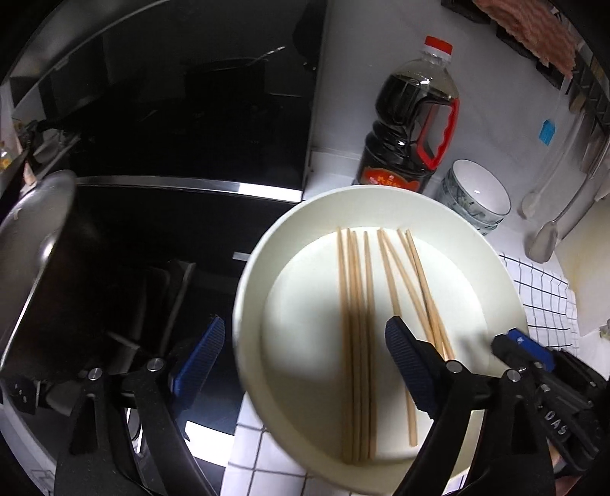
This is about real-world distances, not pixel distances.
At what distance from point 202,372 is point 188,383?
0.012m

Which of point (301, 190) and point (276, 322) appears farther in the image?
point (301, 190)

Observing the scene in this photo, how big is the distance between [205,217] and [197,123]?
0.430 ft

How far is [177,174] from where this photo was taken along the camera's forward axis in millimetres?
323

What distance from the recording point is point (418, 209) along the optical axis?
25.2 cm

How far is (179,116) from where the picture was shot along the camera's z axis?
239 millimetres

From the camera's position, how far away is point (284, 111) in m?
0.234

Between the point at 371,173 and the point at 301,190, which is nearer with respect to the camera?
the point at 371,173

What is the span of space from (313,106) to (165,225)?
0.248 meters

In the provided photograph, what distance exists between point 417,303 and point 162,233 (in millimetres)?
328

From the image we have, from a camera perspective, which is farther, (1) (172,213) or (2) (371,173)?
(1) (172,213)

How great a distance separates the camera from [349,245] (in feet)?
0.837

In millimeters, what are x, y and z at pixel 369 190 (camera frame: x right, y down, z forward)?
(69, -70, 239)

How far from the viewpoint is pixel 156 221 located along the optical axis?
288mm

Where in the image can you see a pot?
[34,244]

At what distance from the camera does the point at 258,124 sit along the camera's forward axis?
0.251m

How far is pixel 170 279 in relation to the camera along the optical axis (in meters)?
0.236

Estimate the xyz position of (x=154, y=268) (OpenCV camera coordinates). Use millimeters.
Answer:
(-182, 15, 240)

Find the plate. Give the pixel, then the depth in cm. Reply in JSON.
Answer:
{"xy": [297, 237], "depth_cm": 22.8}
